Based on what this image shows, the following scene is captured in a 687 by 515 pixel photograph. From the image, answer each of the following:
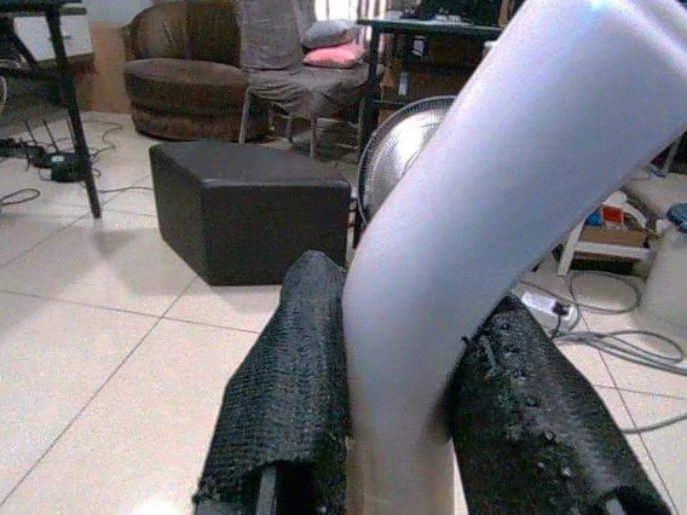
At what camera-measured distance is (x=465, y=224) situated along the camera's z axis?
6.4 cm

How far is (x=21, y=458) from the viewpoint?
79.8 centimetres

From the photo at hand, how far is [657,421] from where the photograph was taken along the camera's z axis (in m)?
0.944

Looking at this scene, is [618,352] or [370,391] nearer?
[370,391]

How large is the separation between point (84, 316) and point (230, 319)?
328 millimetres

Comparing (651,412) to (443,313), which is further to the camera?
(651,412)

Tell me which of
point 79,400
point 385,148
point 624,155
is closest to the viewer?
point 624,155

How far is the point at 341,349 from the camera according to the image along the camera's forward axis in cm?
7.1

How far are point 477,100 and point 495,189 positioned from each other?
0.013 metres

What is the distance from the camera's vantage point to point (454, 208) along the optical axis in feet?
0.212

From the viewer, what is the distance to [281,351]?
0.209 feet

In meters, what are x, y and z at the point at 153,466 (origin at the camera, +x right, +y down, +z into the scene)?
(-0.306, 0.336, 0.802)

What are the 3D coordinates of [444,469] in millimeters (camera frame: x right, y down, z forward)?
(18, 38, 88)

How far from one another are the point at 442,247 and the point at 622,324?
135.4 centimetres

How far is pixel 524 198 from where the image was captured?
0.202ft

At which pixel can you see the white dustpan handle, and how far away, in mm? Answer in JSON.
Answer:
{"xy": [492, 212], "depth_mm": 63}

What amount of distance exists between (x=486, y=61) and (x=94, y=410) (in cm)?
99.1

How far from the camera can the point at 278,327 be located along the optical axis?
0.070 m
